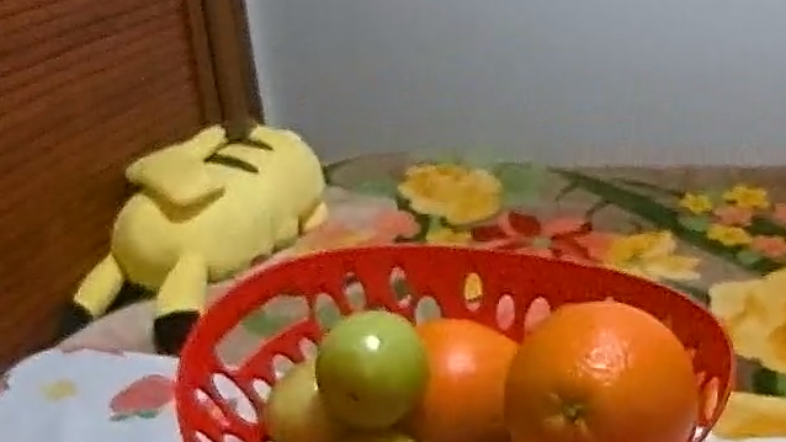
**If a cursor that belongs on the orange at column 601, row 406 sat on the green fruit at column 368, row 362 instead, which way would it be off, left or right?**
Left

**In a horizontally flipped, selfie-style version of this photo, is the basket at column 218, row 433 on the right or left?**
Right

